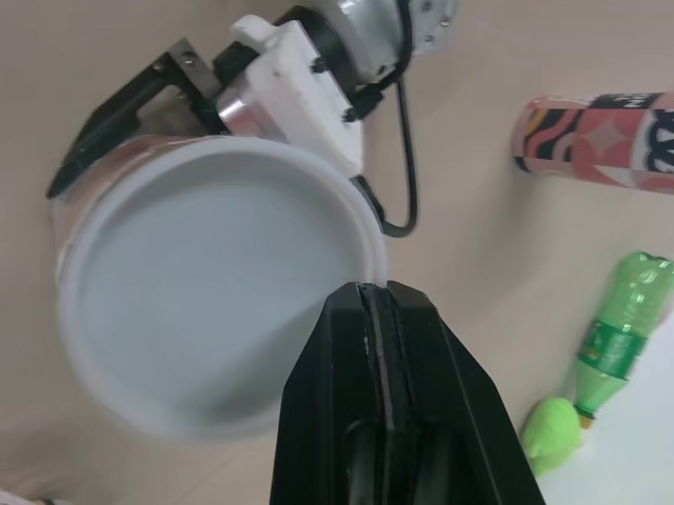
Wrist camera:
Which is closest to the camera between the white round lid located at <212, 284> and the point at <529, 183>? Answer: white round lid located at <212, 284>
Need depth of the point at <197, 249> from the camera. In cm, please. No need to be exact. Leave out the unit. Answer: 9
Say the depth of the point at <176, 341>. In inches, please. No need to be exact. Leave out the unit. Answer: 4
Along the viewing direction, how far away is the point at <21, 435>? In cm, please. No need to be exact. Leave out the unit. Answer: 21
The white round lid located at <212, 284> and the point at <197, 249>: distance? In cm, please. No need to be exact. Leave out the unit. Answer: 1
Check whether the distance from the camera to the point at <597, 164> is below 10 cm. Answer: No
